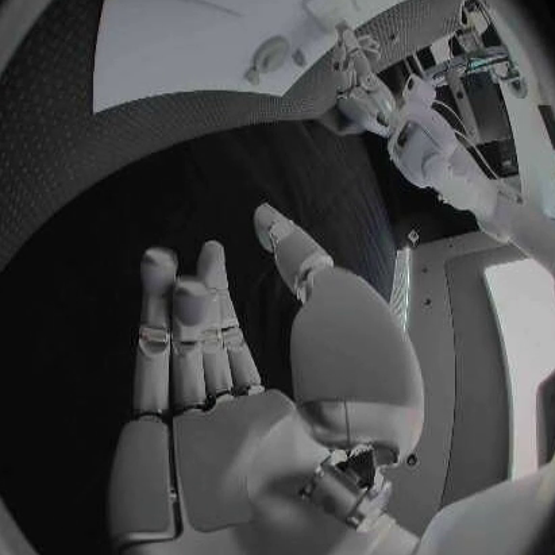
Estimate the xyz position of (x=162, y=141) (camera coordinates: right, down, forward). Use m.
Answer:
(-0.191, -0.190, 0.239)

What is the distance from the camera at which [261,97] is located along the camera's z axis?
32.5 cm

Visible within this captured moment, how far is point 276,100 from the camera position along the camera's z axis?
371 mm

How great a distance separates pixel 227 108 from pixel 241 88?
0.160ft

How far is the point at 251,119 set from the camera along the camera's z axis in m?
0.398

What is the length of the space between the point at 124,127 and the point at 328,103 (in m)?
0.701

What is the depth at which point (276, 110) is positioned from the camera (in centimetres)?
42.3

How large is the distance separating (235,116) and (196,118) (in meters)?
0.113

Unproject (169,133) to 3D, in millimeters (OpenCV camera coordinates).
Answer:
(-175, -196, 234)

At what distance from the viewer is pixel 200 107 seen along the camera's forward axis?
0.235 metres

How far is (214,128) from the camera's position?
32.5cm

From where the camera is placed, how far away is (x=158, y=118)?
0.189 meters

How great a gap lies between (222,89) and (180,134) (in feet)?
0.321

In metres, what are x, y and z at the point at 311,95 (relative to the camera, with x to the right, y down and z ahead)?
(0.108, -0.439, 0.444)

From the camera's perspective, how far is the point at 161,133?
0.219 meters

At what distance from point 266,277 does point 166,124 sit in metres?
0.596

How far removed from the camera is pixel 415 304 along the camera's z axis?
6.912ft
